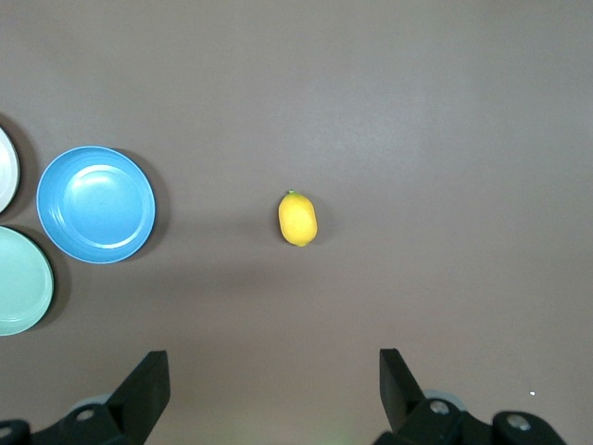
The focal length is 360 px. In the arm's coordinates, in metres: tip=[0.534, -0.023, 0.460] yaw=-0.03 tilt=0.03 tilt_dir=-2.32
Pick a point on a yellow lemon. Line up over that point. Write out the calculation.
Yellow lemon: pixel (295, 209)
Where the gripper would land: (295, 225)
Error right in the image ≈ 0.000 m
Error up in the image ≈ 0.025 m
Image right, in the arm's axes = (cos(yaw), sin(yaw)) = (cos(-0.03), sin(-0.03)) = (1.000, -0.030)
Image up, in the arm's axes = (-sin(yaw), cos(yaw)) = (0.030, 1.000)
Move = error right × image right + error up × image up = 0.000 × (1.000, -0.030) + 0.025 × (0.030, 1.000) = (0.001, 0.025) m
Target = tip + move = (0.534, -0.023) + (0.001, 0.025) = (0.535, 0.002) m
Length of the move = √(0.001² + 0.025²) = 0.025 m
Lined up before moving (within 0.02 m)? 0.025 ≥ 0.02, so no
